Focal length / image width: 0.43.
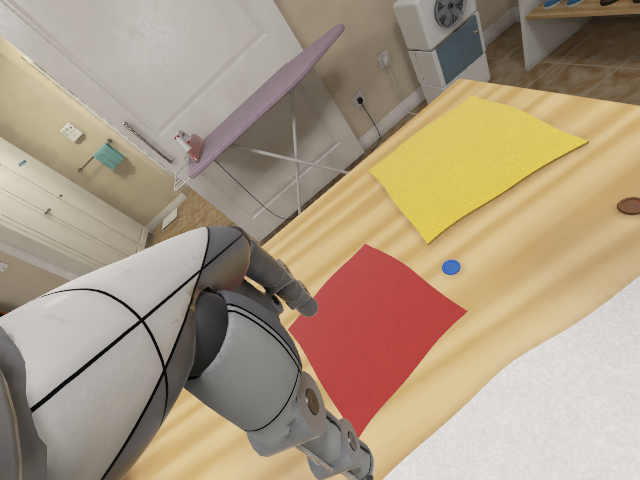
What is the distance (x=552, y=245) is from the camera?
1.087 feet

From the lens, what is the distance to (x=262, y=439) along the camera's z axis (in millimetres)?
94

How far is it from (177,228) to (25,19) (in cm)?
262.3

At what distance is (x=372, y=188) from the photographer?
56.9cm

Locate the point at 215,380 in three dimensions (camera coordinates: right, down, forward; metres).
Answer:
(-0.029, 0.038, 0.078)

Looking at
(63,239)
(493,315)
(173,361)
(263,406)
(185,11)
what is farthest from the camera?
(63,239)

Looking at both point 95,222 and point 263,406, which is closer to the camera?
point 263,406

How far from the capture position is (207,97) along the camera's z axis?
5.624 feet

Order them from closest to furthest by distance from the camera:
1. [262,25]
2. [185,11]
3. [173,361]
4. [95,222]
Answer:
1. [173,361]
2. [185,11]
3. [262,25]
4. [95,222]

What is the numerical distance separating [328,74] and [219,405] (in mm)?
2179

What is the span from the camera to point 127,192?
392.9 centimetres

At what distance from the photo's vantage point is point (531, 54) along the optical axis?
68.16 inches

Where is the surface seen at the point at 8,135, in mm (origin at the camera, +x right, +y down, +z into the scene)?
(-3471, -1164, 3197)

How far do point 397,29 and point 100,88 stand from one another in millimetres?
1834

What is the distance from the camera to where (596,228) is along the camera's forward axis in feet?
1.04

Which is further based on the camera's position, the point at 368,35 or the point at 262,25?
the point at 368,35

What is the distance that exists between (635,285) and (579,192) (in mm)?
129

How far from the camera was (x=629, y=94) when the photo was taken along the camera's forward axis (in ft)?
4.39

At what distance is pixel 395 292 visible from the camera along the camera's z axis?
16.13 inches

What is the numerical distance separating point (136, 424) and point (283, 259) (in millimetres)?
548

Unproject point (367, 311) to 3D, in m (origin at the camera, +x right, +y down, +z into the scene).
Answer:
(0.069, 0.104, 0.418)

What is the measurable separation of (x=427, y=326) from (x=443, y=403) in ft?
0.28

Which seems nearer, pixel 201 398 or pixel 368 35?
pixel 201 398
